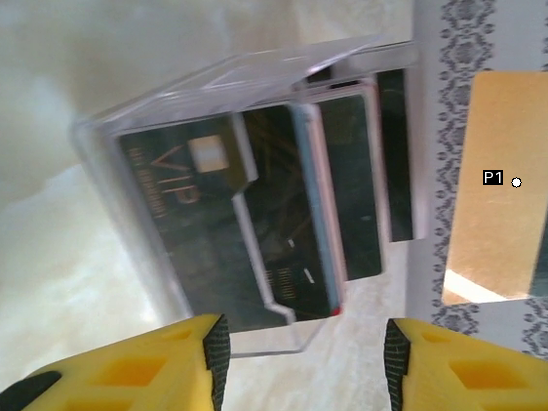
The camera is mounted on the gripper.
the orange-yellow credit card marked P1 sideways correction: 74 mm to the right
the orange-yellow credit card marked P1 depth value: 135 mm
